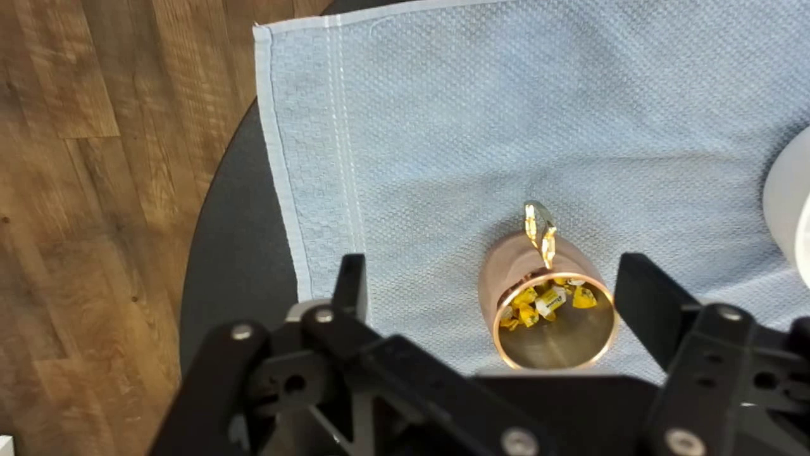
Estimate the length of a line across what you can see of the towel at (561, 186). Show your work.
Real size ≈ 39.9 cm
Endpoints: (276, 186), (762, 186)
Size in pixels = 762 − 276 = 486 px
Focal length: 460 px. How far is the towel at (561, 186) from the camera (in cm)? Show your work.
Depth = focal length × real size ÷ size in pixels = 460 × 39.9 ÷ 486 = 37.8 cm
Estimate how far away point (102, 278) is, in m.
1.232
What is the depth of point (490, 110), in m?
0.358
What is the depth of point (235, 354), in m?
0.101
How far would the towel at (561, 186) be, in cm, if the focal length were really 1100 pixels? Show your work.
Depth = focal length × real size ÷ size in pixels = 1100 × 39.9 ÷ 486 = 90.3 cm
